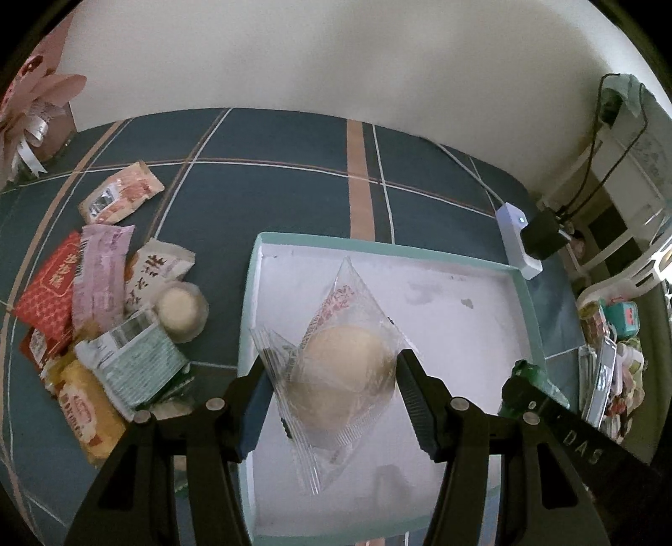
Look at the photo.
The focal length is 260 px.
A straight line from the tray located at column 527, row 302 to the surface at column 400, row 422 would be 20.2 centimetres long.
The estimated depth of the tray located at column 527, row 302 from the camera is 23.8 centimetres.
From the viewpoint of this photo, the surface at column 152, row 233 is 20.3 centimetres away.
